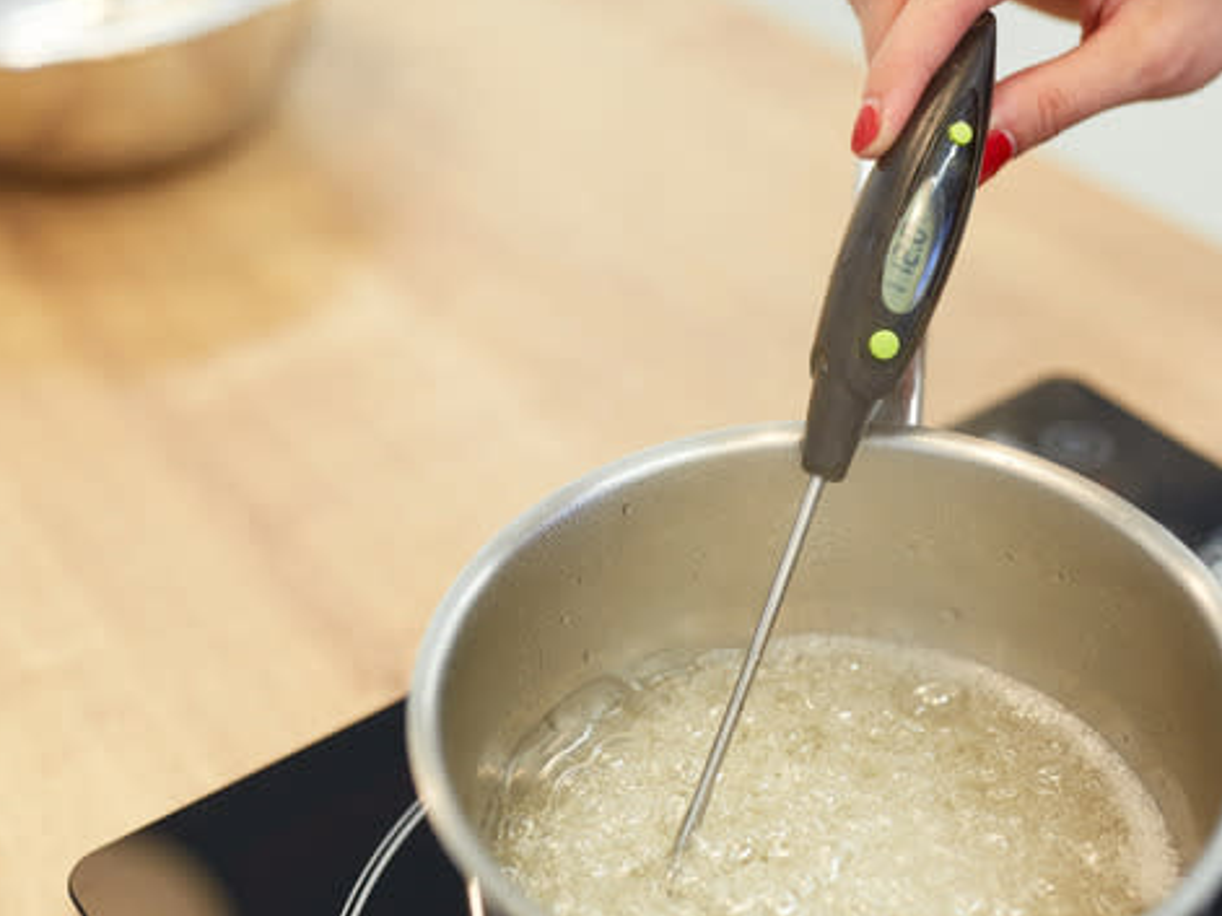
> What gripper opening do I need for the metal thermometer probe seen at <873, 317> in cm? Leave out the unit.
2.0
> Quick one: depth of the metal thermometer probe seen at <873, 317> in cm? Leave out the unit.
47.6
